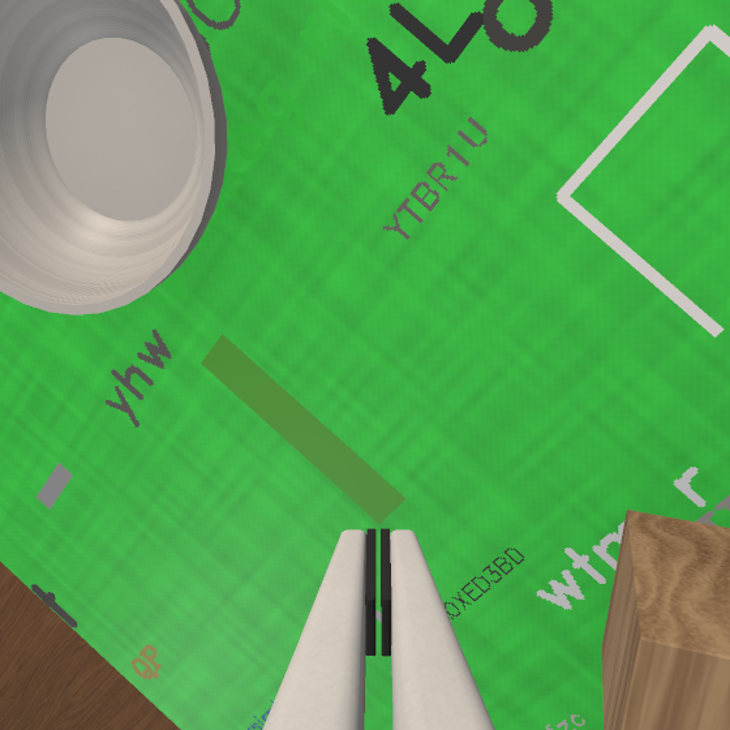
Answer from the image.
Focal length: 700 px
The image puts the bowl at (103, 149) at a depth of 22.7 centimeters.
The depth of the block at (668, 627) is 16.0 centimeters.
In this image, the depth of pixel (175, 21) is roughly 17.4 centimeters.
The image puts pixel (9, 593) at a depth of 125.3 centimeters.
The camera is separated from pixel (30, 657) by 128.4 centimeters.
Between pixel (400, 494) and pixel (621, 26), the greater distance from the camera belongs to pixel (400, 494).
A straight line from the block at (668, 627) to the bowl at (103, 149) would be 21.3 centimeters long.
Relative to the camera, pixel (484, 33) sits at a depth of 18.8 centimeters.
